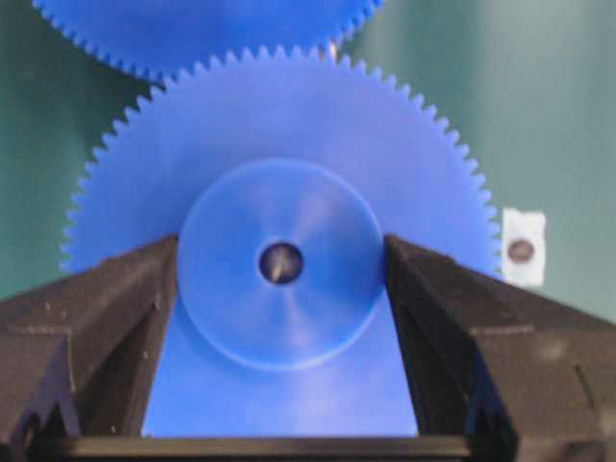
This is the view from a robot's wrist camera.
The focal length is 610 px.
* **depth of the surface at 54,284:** 11.6 cm.
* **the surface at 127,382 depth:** 13.1 cm.
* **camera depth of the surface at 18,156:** 24.4 cm.
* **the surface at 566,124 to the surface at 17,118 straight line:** 21.2 cm.
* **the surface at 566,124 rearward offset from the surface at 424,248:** 8.1 cm.
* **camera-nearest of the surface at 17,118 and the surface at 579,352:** The surface at 579,352.
